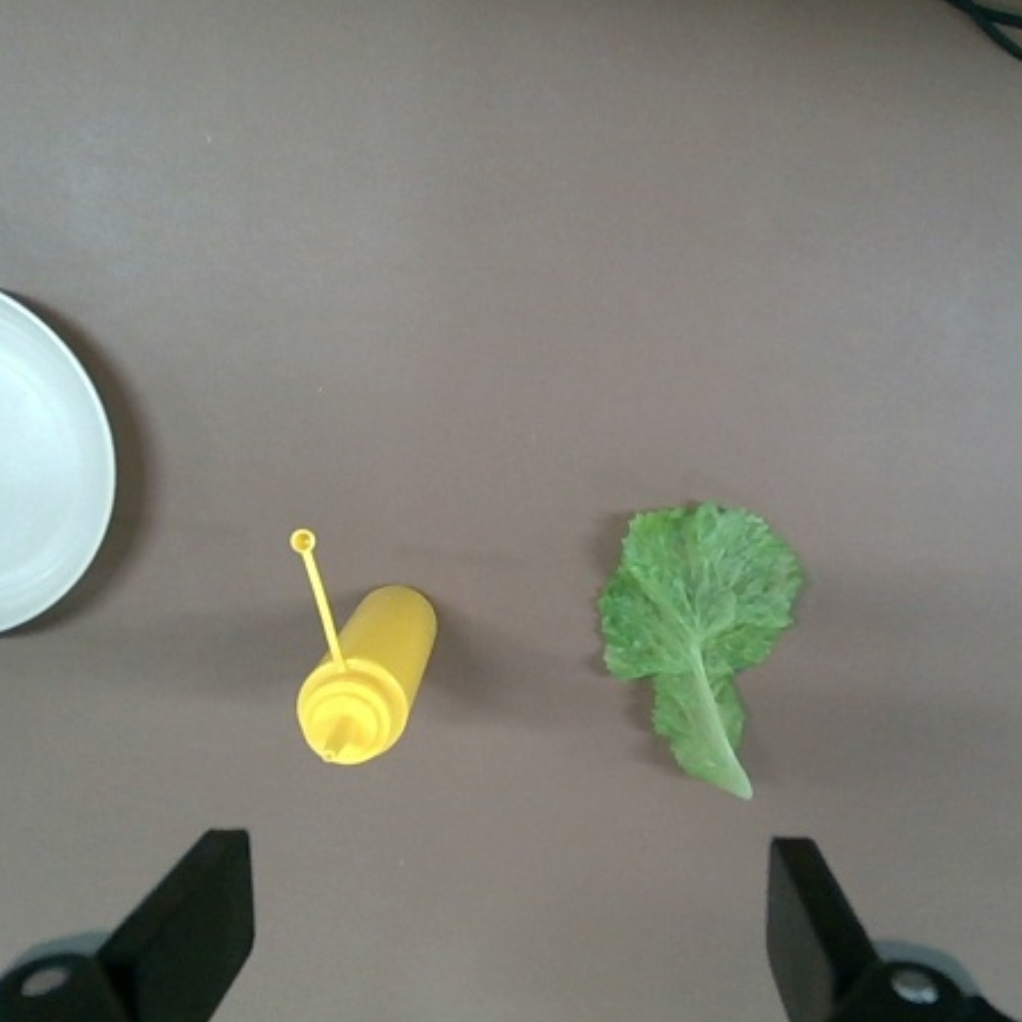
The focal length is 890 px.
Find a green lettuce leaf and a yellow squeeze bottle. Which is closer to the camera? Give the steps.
Green lettuce leaf: at (699, 594), depth ≈ 50.6 cm
Yellow squeeze bottle: at (354, 701), depth ≈ 36.9 cm
Comparison: 36.9 < 50.6
Answer: yellow squeeze bottle
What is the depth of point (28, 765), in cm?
52.5
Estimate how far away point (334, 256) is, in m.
0.481
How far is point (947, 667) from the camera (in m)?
0.543
